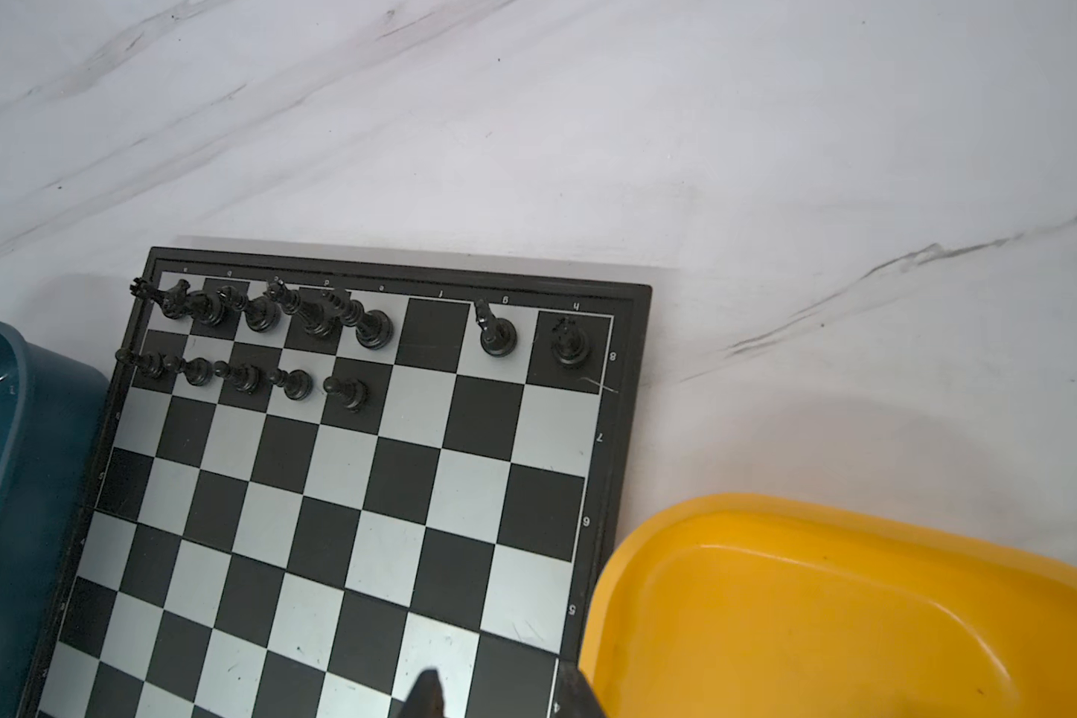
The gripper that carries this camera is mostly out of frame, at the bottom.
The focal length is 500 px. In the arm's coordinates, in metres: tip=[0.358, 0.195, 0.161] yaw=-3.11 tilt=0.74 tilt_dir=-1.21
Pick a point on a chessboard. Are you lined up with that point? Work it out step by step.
Chessboard: pixel (317, 545)
Spot straight below the gripper: (575, 607)
Error right in the picture ≈ -0.129 m
Error up in the picture ≈ 0.024 m
Picture right, in the arm's axes = (cos(yaw), sin(yaw)) = (cos(-3.11), sin(-3.11)) = (-1.000, -0.032)
Picture up, in the arm's axes = (-sin(yaw), cos(yaw)) = (0.032, -1.000)
Move = error right * picture right + error up * picture up = -0.129 * (-1.000, -0.032) + 0.024 * (0.032, -1.000) = (0.130, -0.020) m
New position = tip + move = (0.358, 0.195) + (0.130, -0.020) = (0.488, 0.175) m
Length of the move = sqrt(0.130^2 + (-0.020)^2) = 0.132 m
Lined up (within 0.02 m)? 0.132 >= 0.02, so no
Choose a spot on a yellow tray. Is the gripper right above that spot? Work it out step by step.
Yellow tray: pixel (789, 629)
Spot straight below the gripper: (575, 607)
Error right in the picture ≈ 0.085 m
Error up in the picture ≈ -0.008 m
Picture right, in the arm's axes = (cos(yaw), sin(yaw)) = (cos(-3.11), sin(-3.11)) = (-1.000, -0.032)
Picture up, in the arm's axes = (-sin(yaw), cos(yaw)) = (0.032, -1.000)
Move = error right * picture right + error up * picture up = 0.085 * (-1.000, -0.032) + (-0.008) * (0.032, -1.000) = (-0.085, 0.005) m
New position = tip + move = (0.358, 0.195) + (-0.085, 0.005) = (0.273, 0.200) m
Length of the move = sqrt((-0.085)^2 + 0.005^2) = 0.085 m
Lined up (within 0.02 m)? 0.085 >= 0.02, so no
